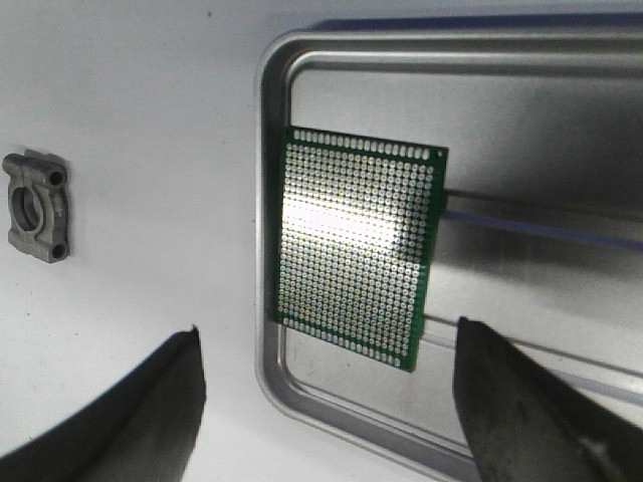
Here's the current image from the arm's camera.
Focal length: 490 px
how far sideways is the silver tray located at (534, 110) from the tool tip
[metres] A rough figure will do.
Approximately 0.06 metres to the right.
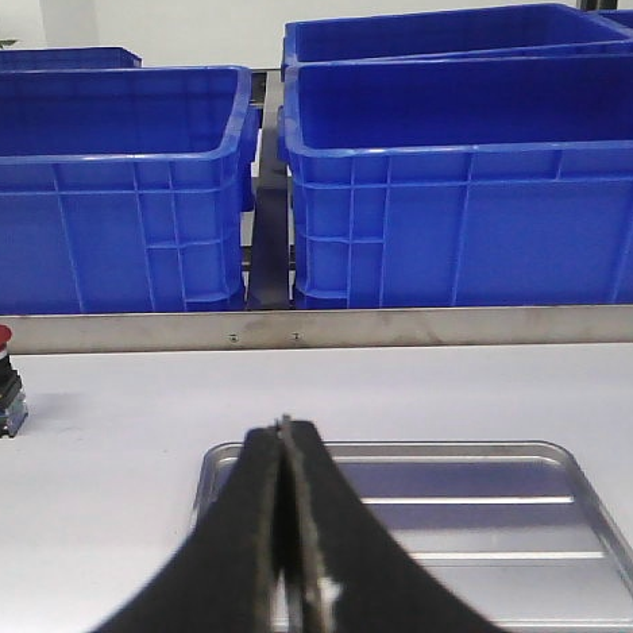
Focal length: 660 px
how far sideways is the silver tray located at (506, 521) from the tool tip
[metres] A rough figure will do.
Approximately 0.13 metres to the right.
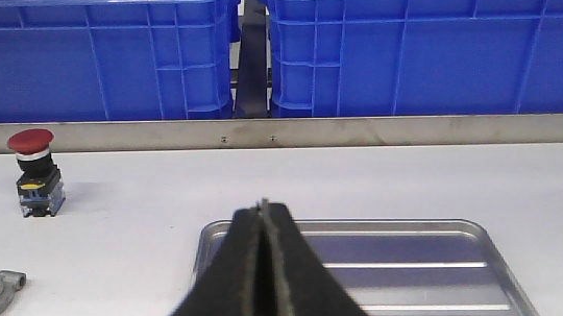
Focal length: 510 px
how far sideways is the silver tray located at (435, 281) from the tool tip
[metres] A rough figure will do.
Approximately 0.13 metres to the right.
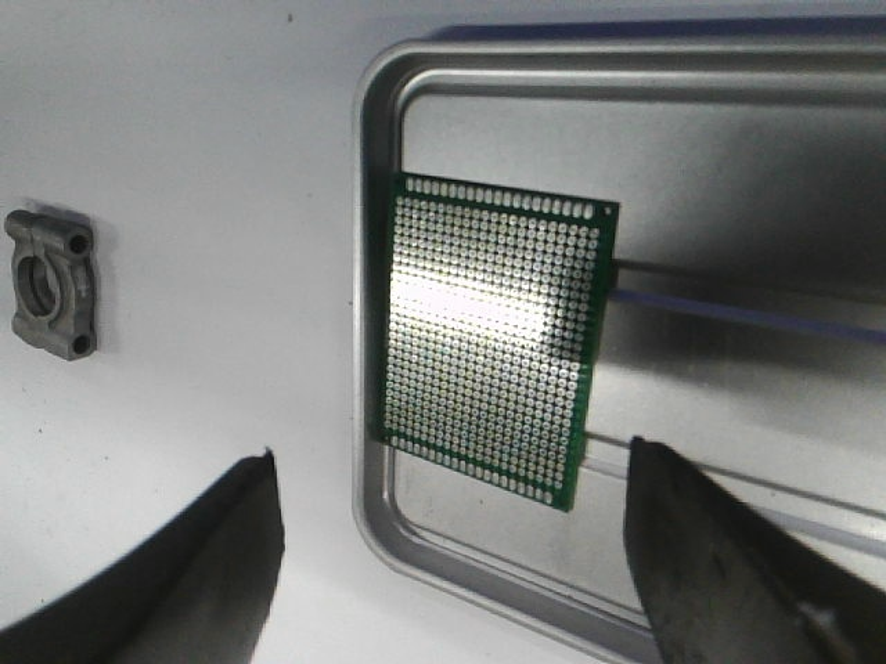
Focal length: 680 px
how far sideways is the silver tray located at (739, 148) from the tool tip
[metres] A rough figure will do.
Approximately 0.06 metres to the right.
